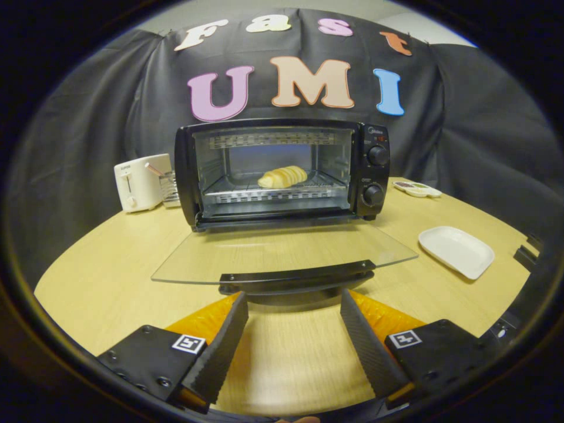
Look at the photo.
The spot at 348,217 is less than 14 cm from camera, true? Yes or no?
no
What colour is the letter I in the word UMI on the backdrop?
Blue
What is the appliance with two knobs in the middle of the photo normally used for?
Baking or heating food
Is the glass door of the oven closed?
No, it is open
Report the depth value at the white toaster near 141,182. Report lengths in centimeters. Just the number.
42.4
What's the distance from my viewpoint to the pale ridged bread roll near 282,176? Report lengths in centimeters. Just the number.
32.5
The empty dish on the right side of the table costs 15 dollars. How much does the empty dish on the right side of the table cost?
The dish costs 15 dollars.
